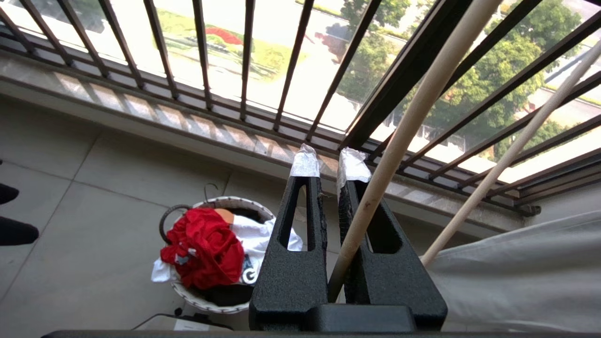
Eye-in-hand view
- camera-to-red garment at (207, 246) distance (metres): 0.826
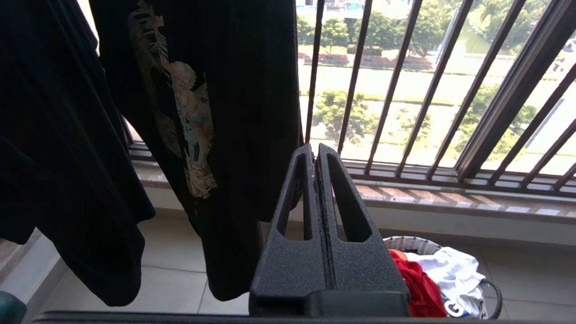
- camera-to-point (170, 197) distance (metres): 1.282
